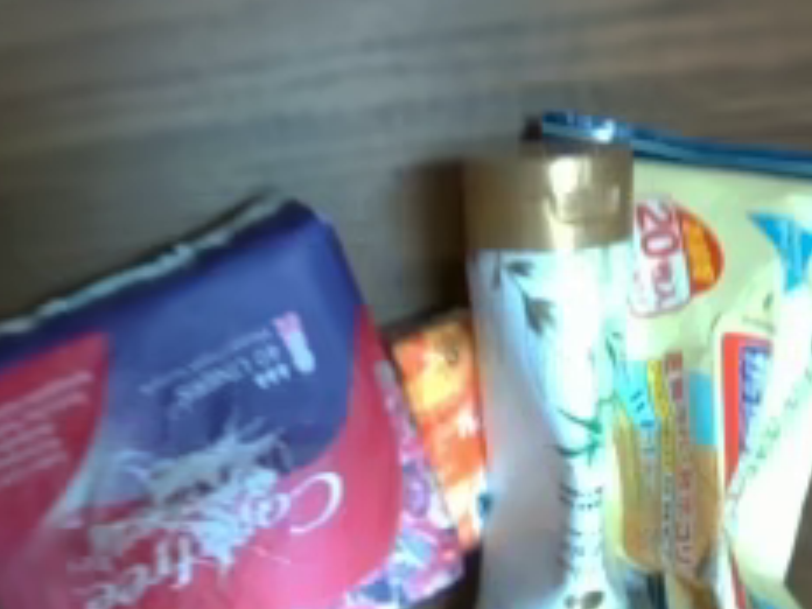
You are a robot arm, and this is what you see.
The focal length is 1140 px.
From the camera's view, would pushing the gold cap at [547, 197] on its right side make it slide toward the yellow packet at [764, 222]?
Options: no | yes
no
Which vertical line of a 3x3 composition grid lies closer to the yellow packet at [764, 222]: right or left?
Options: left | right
right
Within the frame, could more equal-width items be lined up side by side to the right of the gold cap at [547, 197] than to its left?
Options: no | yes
no
